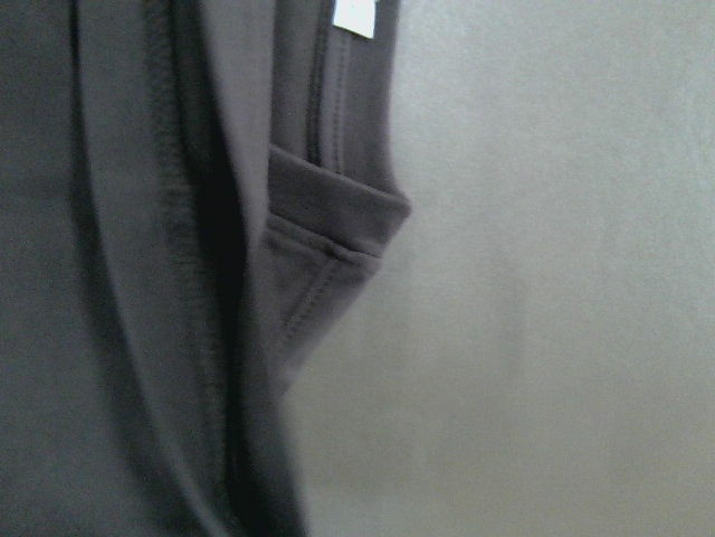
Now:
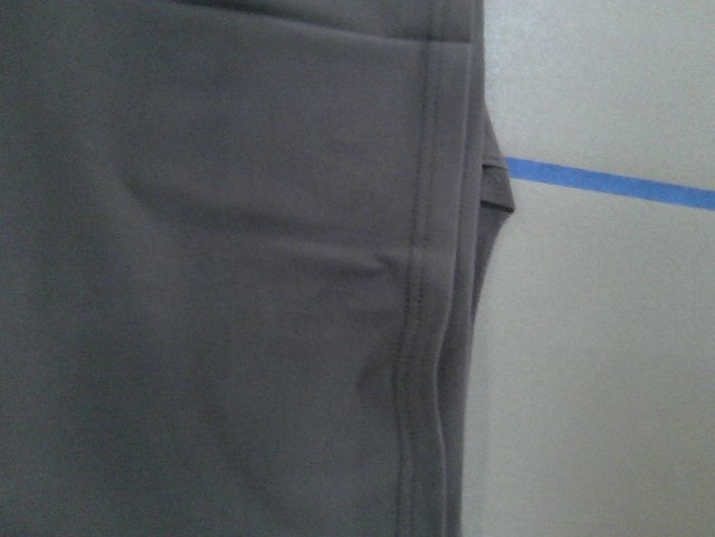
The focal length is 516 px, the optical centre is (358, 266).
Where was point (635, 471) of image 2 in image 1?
[631, 100]
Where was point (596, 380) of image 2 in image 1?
out of view
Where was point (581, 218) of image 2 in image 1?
out of view
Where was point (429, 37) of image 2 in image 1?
out of view
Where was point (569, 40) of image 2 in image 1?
out of view
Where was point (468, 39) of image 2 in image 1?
out of view
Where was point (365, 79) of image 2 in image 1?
out of view
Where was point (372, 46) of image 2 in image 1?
out of view
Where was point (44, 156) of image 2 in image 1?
out of view
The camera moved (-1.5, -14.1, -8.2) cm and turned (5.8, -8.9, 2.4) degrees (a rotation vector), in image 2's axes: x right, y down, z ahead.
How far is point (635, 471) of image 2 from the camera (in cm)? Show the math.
Match in image 1: (631, 100)
Lens distortion: small
Without the rotation = (631, 100) rotated by (-5.8, 8.9, -2.4) degrees = (726, 129)
Parallax in y = 129 - 471 = -342 px
Pixels from centre = 129 - 266 = -137 px
Depth = (focal length * move down - pixels from centre * move ahead) / parallax = (516 * (-14.1) - (-137) * (-8.2)) / (-342) = (-7275.6 - 1123.4) / (-342) = -8399 / (-342) = 24.6 cm
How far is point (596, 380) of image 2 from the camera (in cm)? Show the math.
Match in image 1: out of view, so can't triangulate
Depth by eye ≈ 24.9 cm
